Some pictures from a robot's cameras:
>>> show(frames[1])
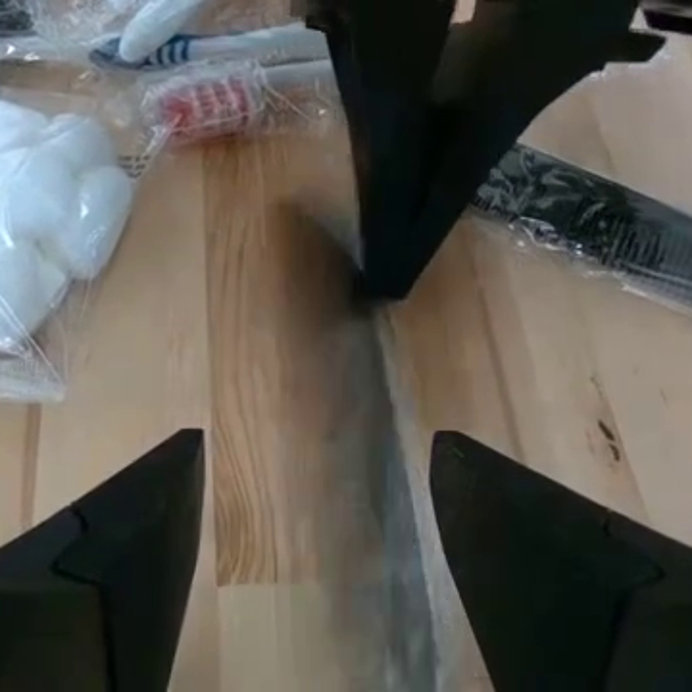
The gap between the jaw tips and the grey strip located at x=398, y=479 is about five centimetres.
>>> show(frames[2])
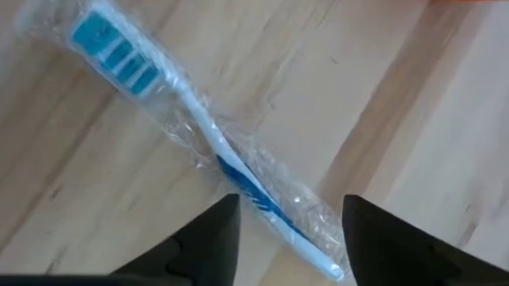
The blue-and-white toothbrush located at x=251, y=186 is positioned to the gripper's left.
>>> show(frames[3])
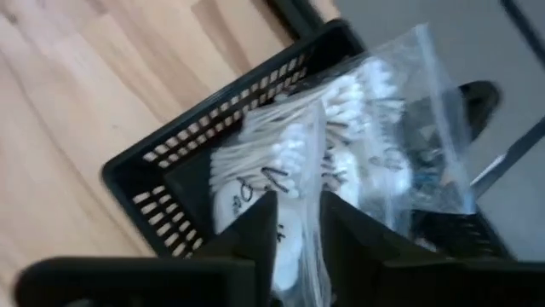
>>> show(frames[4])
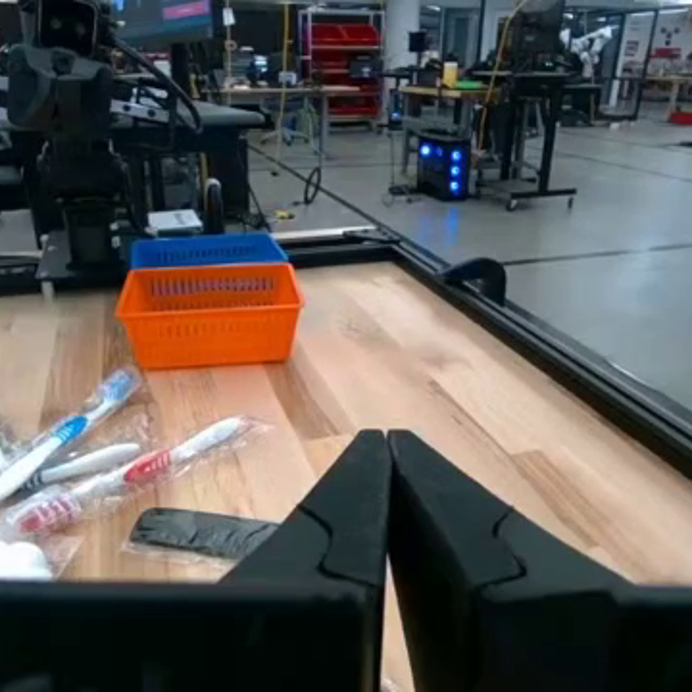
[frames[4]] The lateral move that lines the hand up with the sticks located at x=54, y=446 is nineteen centimetres to the left.
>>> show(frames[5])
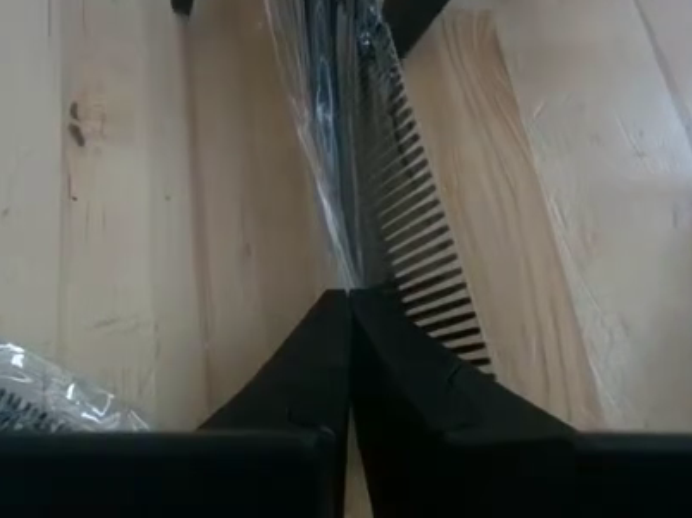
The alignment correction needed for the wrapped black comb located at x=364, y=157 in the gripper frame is zero centimetres to the right and three centimetres up.
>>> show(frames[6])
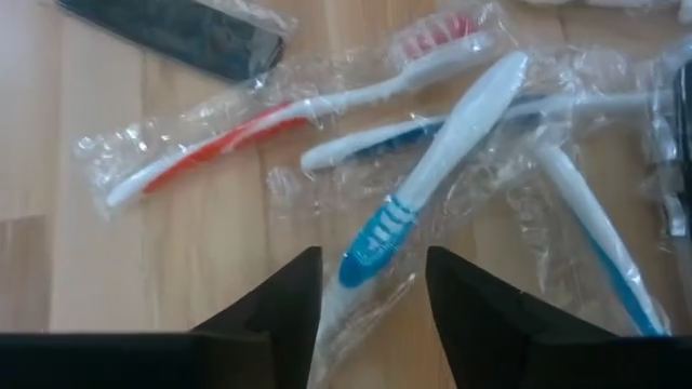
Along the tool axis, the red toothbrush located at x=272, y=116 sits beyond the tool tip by five centimetres.
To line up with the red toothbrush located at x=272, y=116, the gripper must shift left.
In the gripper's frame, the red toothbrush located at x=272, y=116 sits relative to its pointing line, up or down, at four centimetres up.
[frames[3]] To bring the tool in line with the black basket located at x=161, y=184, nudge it left.
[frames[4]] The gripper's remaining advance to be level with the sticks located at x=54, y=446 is twenty-six centimetres.
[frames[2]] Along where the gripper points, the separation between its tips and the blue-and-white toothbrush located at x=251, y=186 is four centimetres.
